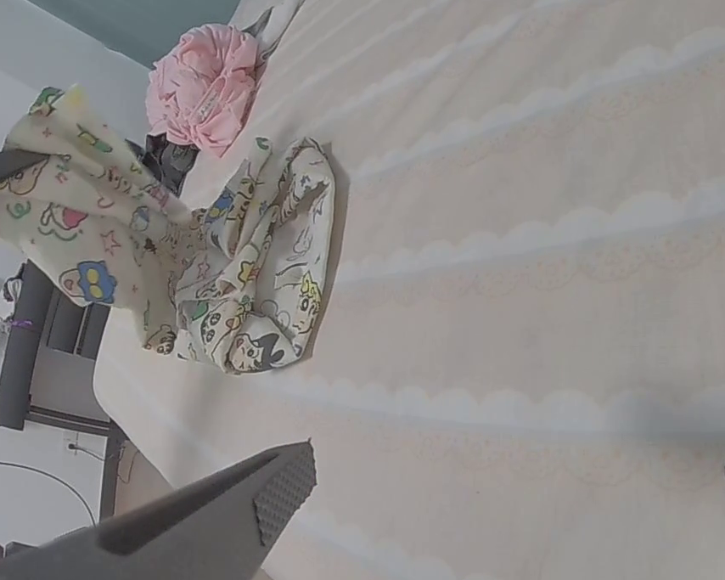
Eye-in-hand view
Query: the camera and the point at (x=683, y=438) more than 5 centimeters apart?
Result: yes
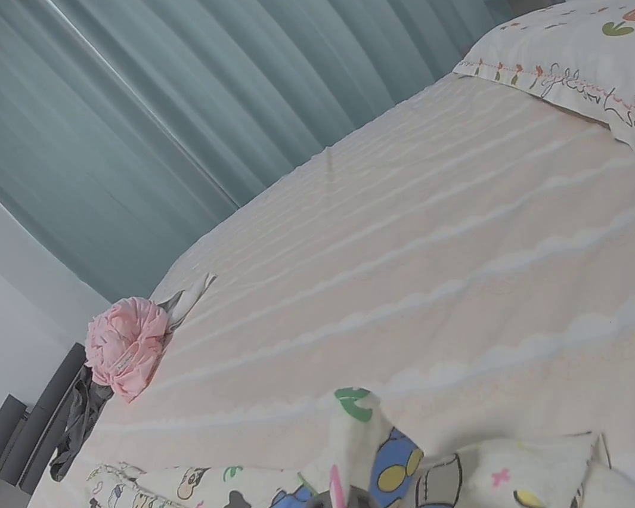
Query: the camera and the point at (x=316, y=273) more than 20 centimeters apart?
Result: yes
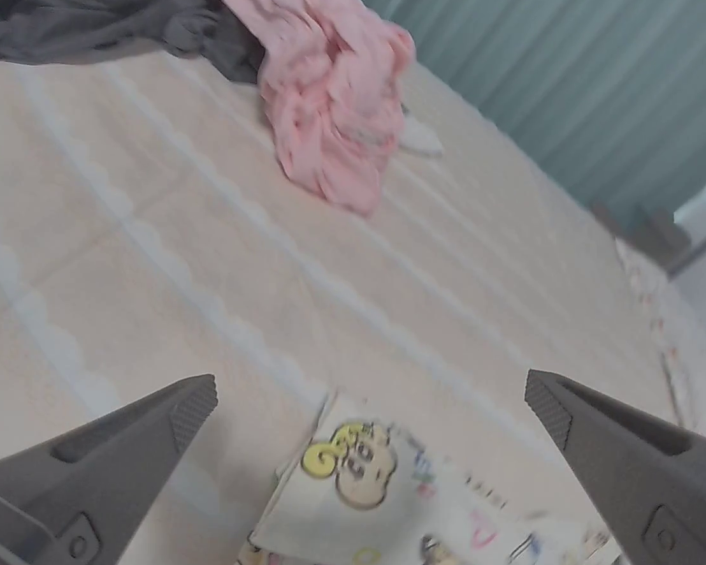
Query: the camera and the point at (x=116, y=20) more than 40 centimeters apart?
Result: no
